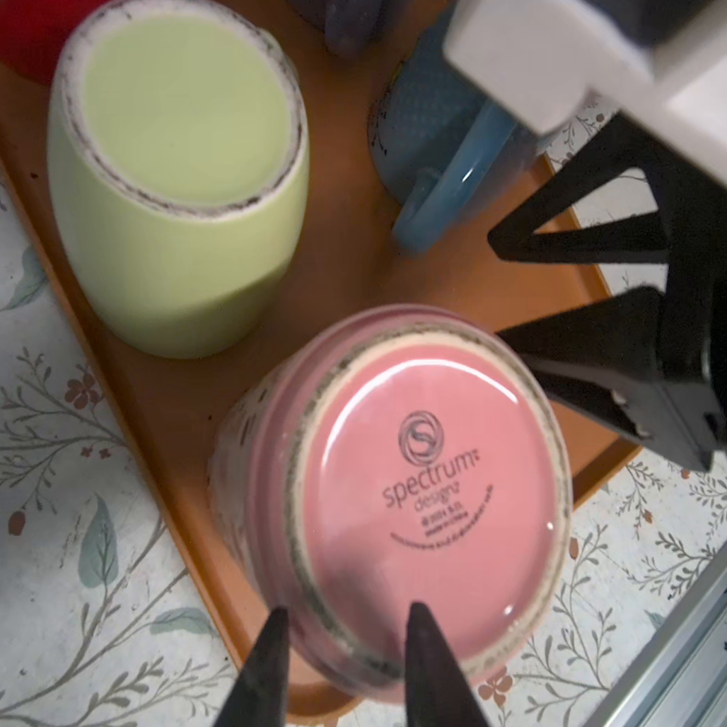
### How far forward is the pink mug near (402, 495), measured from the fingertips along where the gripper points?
1.9 centimetres

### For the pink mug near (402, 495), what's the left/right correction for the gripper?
1.3 centimetres right

